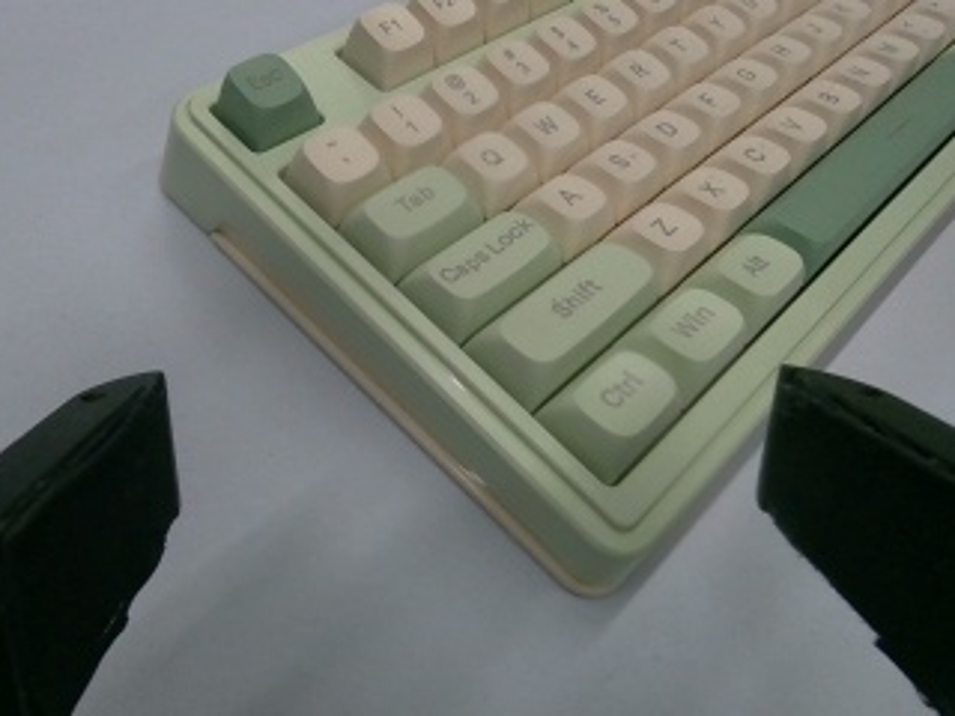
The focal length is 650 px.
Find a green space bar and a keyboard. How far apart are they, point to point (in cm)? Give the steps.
Green space bar: pixel (828, 204), depth ≈ 14.9 cm
Keyboard: pixel (574, 204), depth ≈ 14.2 cm
Gap across the image ≈ 6.1 cm
Depth gap = 14.9 - 14.2 = 0.7 cm
Straight-line distance = √(gap across the image² + depth gap²) = √(6.1² + 0.7²) = 6.1 cm
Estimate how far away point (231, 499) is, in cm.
12.8
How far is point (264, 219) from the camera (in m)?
0.137
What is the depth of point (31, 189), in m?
0.173
